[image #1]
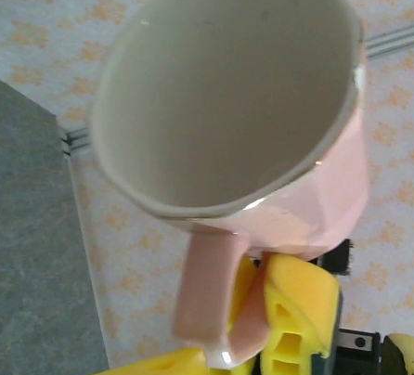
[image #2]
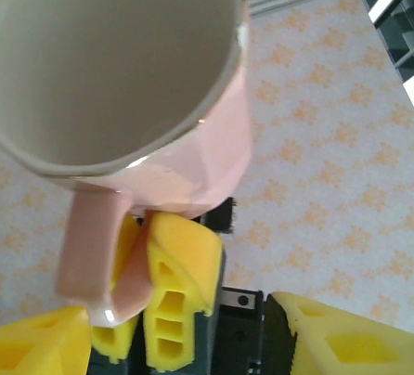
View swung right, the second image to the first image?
No.
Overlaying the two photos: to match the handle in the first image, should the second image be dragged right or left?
Right.
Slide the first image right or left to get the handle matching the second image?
Left.
